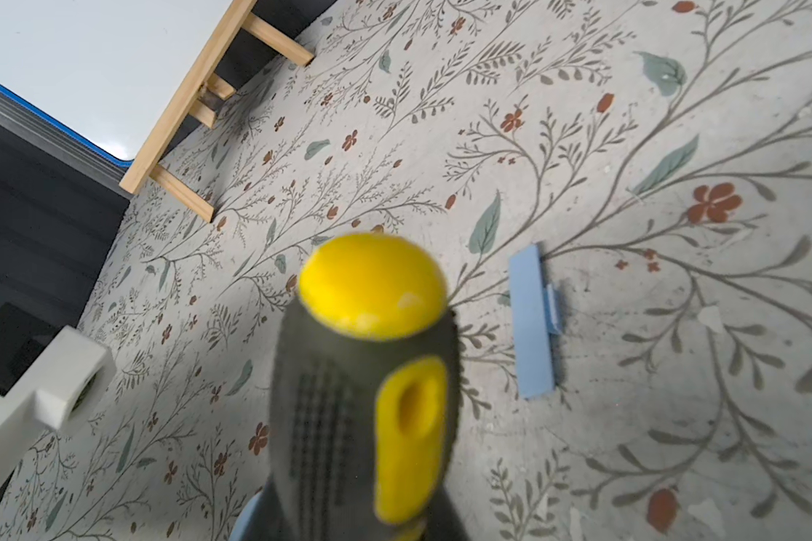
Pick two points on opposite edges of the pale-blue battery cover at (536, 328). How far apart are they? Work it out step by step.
Actual span ≈ 6.1 cm
Opposite edges: (530, 245), (542, 395)
Span in the image = √((542 - 530)² + (395 - 245)²) = 150 px
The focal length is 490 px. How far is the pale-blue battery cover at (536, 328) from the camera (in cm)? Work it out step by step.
Depth = focal length · actual span / span in the image = 490 · 6.1 / 150 = 19.9 cm
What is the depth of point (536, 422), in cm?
18.4
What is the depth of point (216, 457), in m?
0.318
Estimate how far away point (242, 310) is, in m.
0.389
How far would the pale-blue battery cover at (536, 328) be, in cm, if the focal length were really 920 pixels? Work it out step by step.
Depth = focal length · actual span / span in the image = 920 · 6.1 / 150 = 37.4 cm
